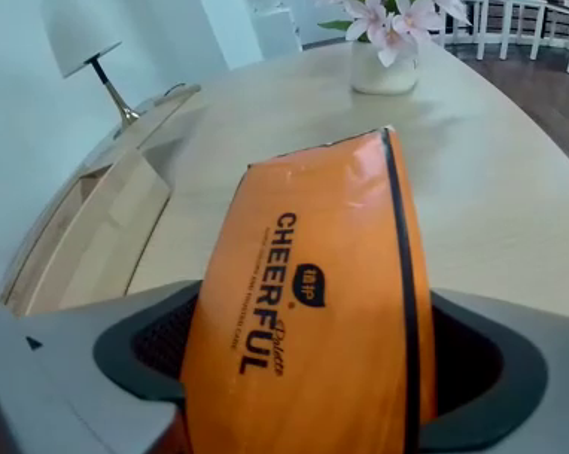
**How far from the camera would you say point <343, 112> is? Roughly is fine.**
27 cm

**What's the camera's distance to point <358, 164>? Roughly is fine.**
10 cm

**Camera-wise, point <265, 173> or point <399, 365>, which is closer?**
point <399, 365>

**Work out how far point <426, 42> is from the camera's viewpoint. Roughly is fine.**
17 cm

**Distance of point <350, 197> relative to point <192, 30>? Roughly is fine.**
113 cm

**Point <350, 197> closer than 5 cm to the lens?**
no

